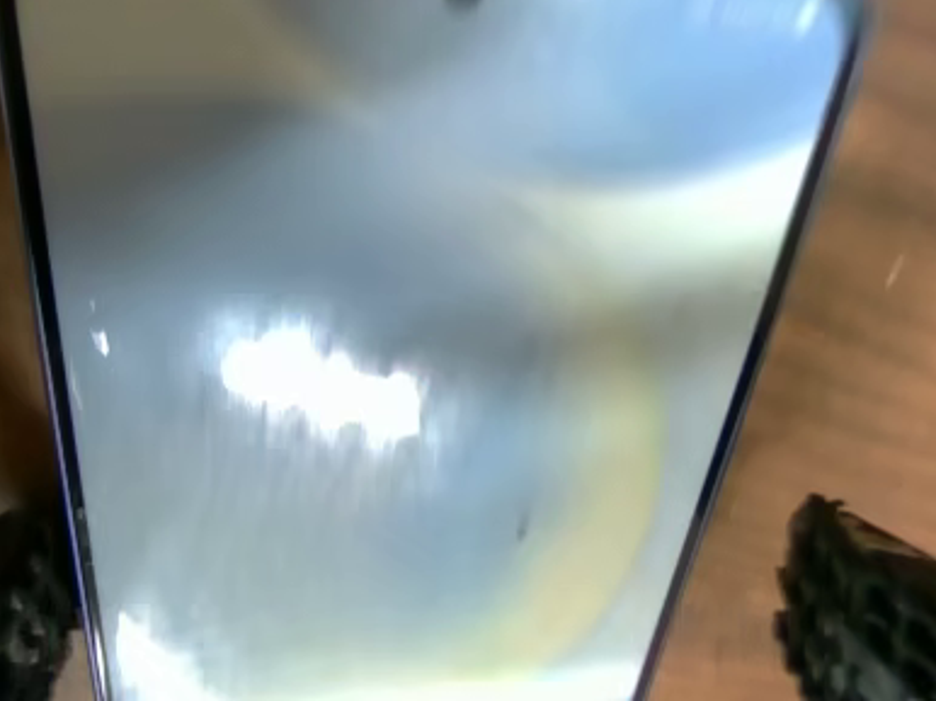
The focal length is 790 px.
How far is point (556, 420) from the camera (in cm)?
9.3
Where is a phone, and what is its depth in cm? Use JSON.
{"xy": [423, 139], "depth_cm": 7.5}
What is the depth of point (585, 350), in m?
0.089
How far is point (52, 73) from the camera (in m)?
0.069
